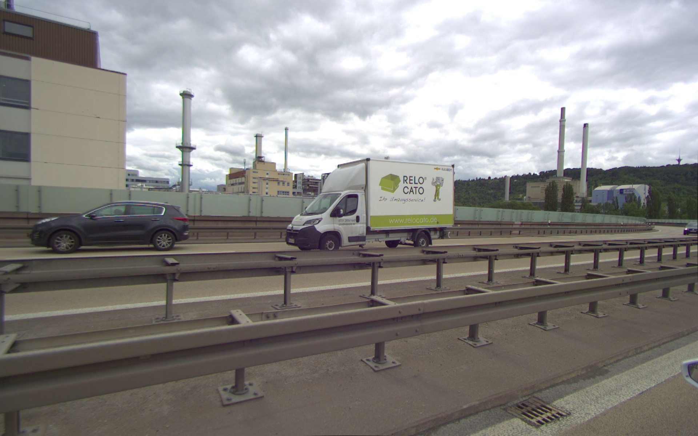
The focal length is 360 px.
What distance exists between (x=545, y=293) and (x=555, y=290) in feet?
0.95

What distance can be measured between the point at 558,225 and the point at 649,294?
30.5 m

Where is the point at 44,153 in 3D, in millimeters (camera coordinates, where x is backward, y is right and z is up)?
(-29147, -25016, 5274)

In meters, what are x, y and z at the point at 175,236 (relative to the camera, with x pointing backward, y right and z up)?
(-12.42, -6.12, -0.52)

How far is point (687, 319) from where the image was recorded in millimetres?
5360

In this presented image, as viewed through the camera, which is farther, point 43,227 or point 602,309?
point 43,227

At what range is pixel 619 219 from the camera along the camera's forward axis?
4982cm

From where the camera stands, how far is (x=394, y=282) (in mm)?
6090

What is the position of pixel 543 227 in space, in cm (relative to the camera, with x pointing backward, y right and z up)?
(-3483, 1869, -70)

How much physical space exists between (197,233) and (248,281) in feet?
24.2

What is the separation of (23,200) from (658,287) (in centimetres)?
1998

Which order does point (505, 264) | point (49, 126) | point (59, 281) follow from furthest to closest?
point (49, 126) → point (505, 264) → point (59, 281)

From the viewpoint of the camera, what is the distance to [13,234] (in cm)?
1378

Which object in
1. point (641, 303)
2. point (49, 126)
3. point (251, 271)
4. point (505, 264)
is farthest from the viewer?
point (49, 126)

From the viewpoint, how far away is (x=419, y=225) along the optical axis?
13.6m

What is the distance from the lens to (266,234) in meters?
18.4

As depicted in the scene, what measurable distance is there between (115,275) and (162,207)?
9.93 m

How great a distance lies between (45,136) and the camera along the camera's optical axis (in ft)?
95.6

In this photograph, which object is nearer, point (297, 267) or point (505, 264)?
point (297, 267)

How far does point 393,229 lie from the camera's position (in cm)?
1344

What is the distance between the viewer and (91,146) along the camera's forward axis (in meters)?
30.9

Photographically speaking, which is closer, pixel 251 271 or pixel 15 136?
pixel 251 271

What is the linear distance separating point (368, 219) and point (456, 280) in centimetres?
619
